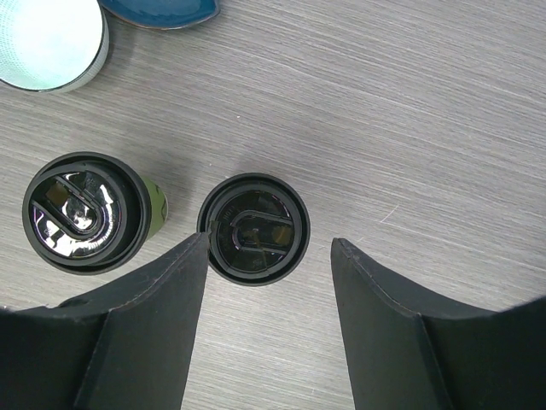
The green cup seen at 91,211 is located 14.9 centimeters from the end effector's fingertips.
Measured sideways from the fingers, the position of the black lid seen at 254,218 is 1.3 centimeters to the left.
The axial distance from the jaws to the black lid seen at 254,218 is 7.5 centimeters.
